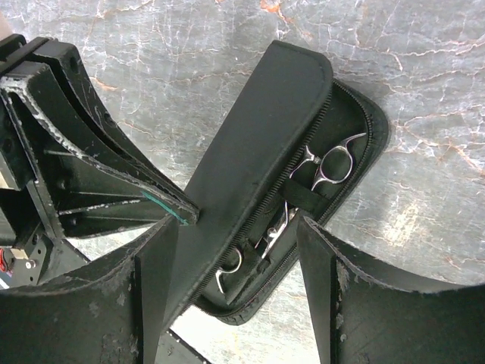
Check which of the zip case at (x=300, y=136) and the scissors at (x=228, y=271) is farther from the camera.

The scissors

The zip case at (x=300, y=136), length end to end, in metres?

Approximately 0.211 m

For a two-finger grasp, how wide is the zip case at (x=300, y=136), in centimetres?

Approximately 9.9 cm

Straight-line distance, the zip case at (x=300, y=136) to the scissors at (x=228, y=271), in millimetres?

Approximately 136 mm

